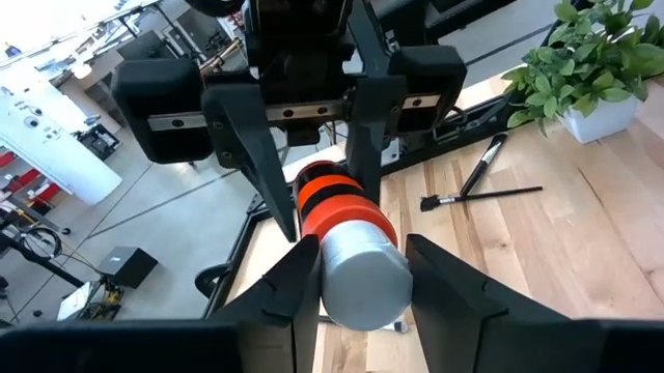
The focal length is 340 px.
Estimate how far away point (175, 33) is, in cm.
505.9
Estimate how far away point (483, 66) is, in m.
2.436
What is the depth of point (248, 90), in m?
0.161
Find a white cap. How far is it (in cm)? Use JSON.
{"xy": [367, 278], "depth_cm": 9.1}
